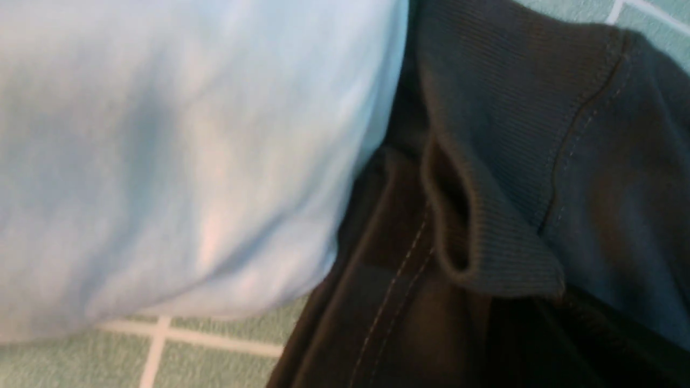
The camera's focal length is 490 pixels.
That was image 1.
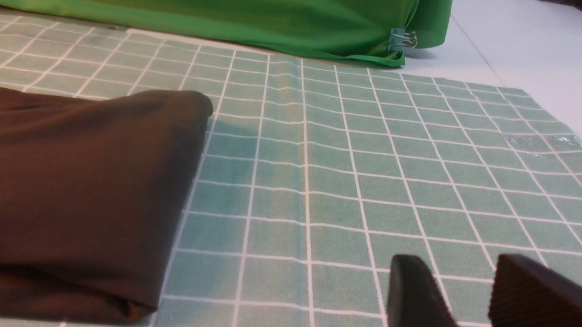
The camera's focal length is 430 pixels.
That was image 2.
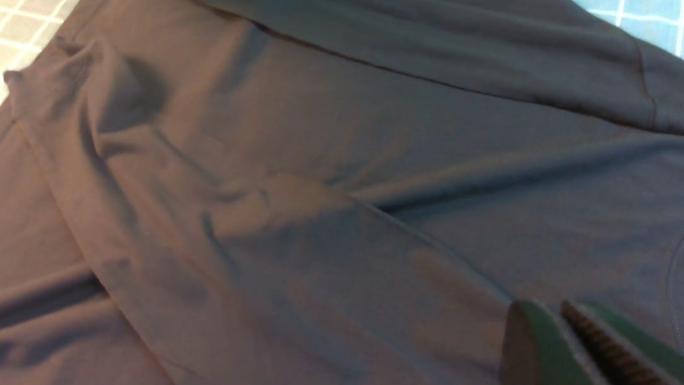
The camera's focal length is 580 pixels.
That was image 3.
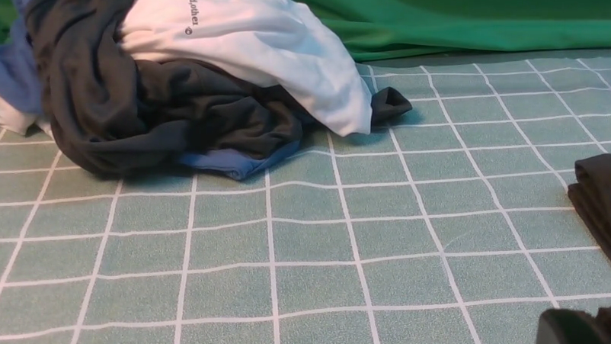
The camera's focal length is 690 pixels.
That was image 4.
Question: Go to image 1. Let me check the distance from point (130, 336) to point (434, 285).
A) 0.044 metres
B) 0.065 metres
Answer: B

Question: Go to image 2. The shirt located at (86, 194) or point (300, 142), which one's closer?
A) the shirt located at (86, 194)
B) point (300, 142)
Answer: A

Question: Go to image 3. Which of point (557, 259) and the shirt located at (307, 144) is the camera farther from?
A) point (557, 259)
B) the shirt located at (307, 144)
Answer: B

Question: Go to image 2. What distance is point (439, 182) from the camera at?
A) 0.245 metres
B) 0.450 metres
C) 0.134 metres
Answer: B

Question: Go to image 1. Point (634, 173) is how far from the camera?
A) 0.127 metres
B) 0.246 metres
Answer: A

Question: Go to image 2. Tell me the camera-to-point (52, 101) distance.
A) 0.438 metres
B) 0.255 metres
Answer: A

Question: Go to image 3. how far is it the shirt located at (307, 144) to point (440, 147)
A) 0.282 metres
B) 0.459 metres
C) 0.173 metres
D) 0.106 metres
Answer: D

